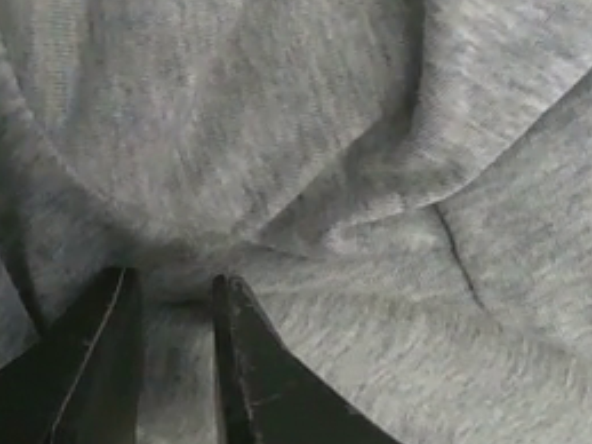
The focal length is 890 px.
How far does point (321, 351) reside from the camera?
0.531 ft

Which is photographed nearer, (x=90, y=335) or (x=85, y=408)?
(x=85, y=408)

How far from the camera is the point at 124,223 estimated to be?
0.463ft

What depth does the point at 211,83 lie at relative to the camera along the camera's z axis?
0.14 meters

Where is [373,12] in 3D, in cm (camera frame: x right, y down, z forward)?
(1.2, -3.4, 14.2)

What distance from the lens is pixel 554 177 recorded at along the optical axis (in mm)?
157

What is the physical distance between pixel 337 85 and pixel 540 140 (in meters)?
0.04

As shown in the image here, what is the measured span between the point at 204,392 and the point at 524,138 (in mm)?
71

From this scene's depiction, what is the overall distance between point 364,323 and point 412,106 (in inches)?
1.58

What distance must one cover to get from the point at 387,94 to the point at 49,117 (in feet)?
0.18

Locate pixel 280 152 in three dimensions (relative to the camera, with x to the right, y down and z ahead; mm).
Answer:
(-3, -11, 143)

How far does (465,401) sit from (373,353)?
0.071ft

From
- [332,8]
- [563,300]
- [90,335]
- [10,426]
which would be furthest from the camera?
[563,300]

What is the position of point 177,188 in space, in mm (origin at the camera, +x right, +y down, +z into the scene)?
(-19, -5, 141)

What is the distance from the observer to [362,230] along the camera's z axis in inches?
6.06

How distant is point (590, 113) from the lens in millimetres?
155

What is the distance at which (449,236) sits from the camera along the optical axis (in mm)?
161

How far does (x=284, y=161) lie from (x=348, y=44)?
2.1cm

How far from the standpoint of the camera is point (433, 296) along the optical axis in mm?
164

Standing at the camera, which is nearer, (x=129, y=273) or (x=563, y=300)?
(x=129, y=273)

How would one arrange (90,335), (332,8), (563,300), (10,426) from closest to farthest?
(10,426), (90,335), (332,8), (563,300)

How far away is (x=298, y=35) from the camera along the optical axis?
140mm

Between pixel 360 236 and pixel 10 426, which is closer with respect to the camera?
pixel 10 426
